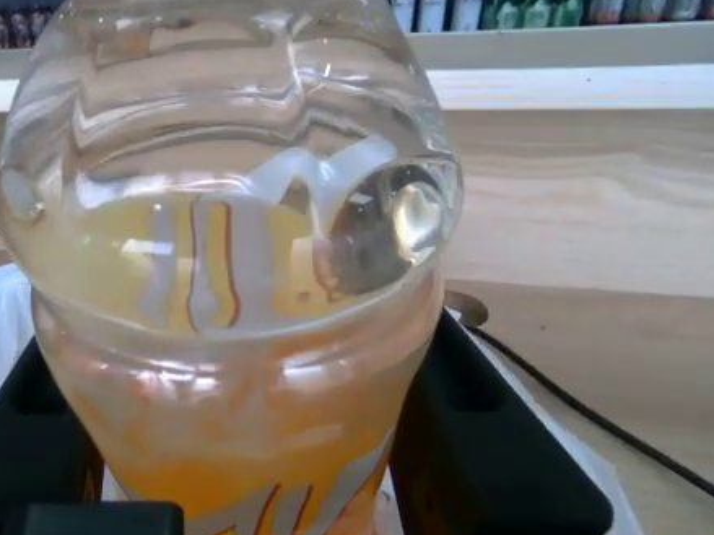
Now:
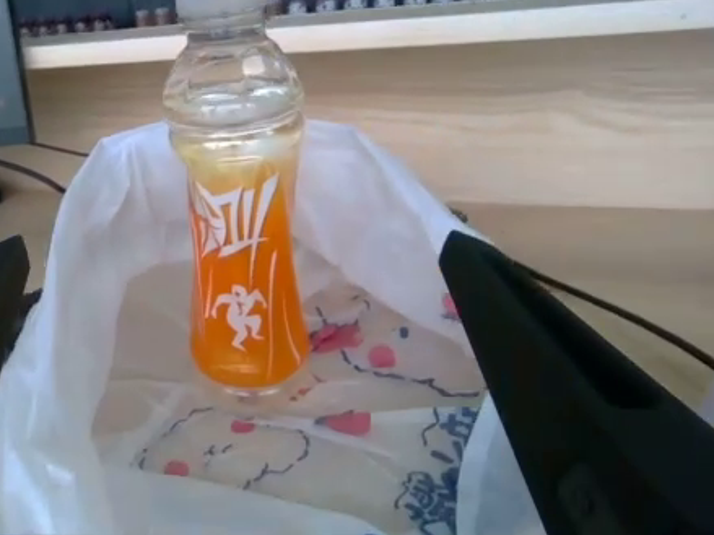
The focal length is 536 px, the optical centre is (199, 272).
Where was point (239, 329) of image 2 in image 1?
out of view
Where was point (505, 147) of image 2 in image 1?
[533, 218]
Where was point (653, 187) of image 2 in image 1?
out of view
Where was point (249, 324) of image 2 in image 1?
out of view
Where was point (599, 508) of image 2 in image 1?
on the gripper
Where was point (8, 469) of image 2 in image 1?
out of view
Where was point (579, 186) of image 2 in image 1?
[622, 268]
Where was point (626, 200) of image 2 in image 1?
[680, 287]
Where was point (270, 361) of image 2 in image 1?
out of view
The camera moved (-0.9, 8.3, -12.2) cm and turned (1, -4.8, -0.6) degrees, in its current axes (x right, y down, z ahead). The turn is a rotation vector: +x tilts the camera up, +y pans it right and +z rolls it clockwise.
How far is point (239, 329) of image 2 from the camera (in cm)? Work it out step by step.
In image 1: out of view, so can't triangulate
Estimated depth ≈ 27.0 cm
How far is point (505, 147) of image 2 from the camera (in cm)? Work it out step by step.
In image 1: (533, 218)
Lens distortion: small
Corrected for the turn = (533, 218) rotated by (-1, 4.8, 0.6) degrees = (599, 228)
Disparity in x = 599 − 505 = 94 px
Pixels from centre = 599 − 199 = 400 px
Depth = (focal length × move right − pixels from centre × move ahead) / disparity = (536 × (-0.9) − 400 × (-12.2)) / 94 = (-482.4 − (-4880)) / 94 = 4397.6 / 94 = 46.8 cm
